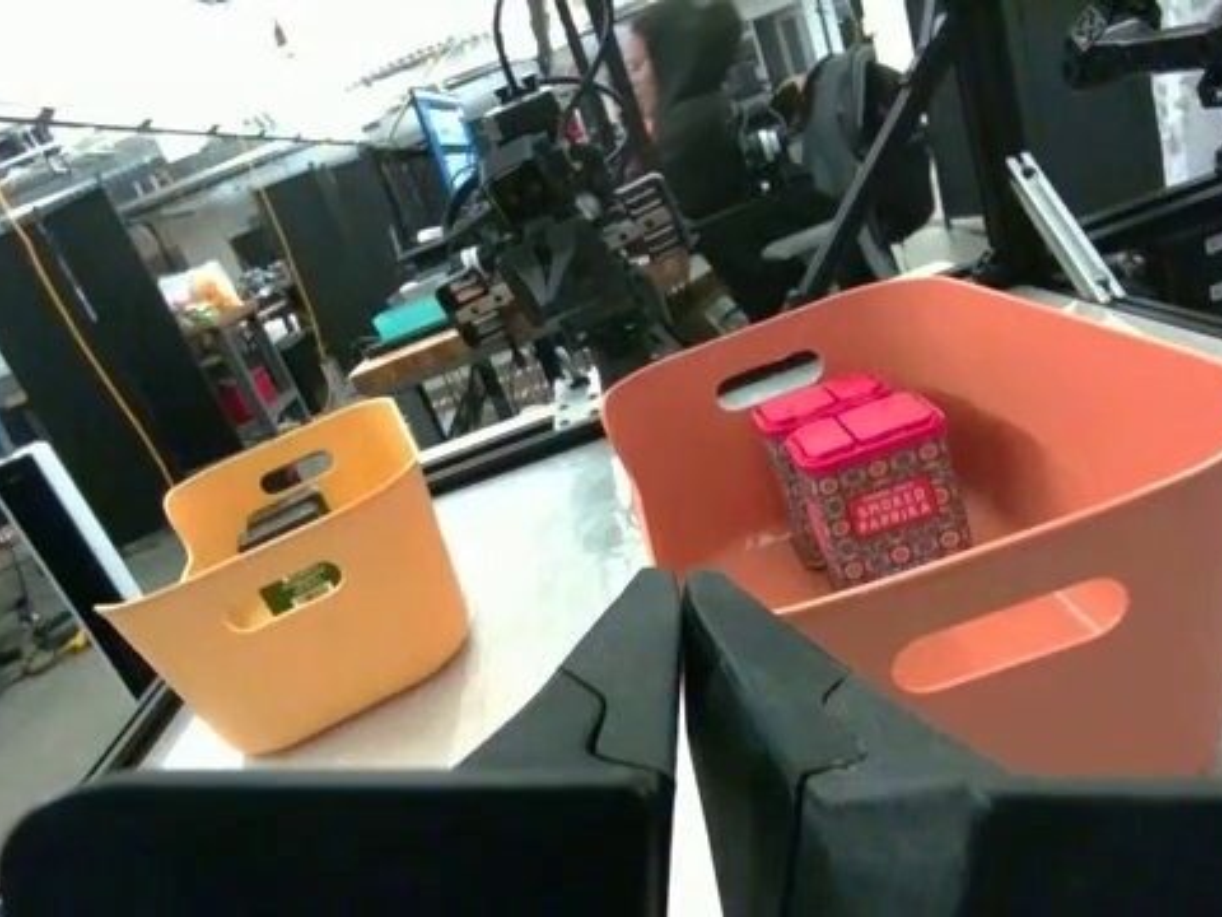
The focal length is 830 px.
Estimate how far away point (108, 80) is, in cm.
399.8
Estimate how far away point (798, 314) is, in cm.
45.2
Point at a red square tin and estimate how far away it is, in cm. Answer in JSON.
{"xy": [871, 462], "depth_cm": 36.7}
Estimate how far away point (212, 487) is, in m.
0.644
